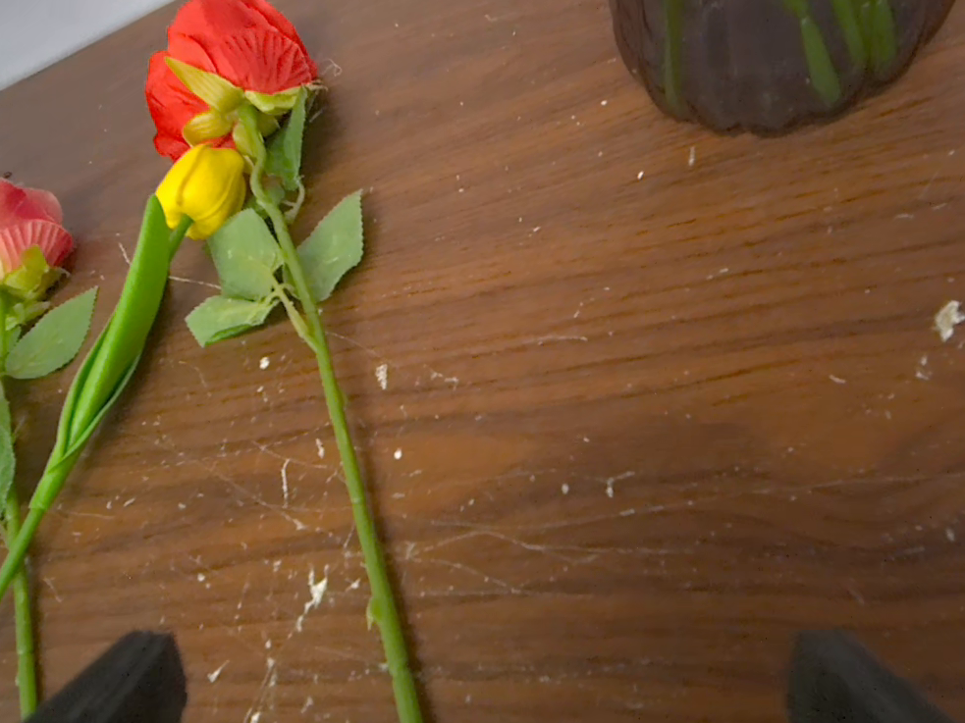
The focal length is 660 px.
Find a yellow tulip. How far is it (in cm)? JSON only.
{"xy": [205, 183], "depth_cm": 31.3}
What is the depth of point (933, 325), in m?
0.167
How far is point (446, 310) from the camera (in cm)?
24.1
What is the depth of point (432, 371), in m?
0.229
